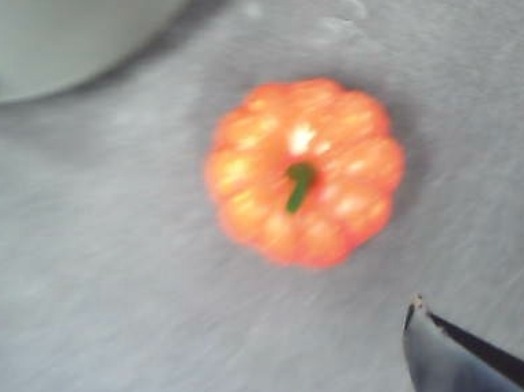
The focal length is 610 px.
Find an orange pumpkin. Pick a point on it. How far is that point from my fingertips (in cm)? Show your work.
Where the fingertips would meet: at (192, 320), depth ~ 13.4 cm
Orange pumpkin: at (305, 164), depth ~ 24.9 cm
Ahead = object depth - fingertip depth = 24.9 - 13.4 = 11.5 cm
Right of the fingertips ~ 4.6 cm
Down from the fingertips ~ -4.1 cm
Total distance = sqrt(ahead**2 + right**2 + down**2) = sqrt(11.5**2 + 4.6**2 + (-4.1)**2) = 13.0 cm
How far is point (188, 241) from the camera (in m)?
0.304
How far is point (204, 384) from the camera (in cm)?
28.9
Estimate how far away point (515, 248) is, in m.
0.273
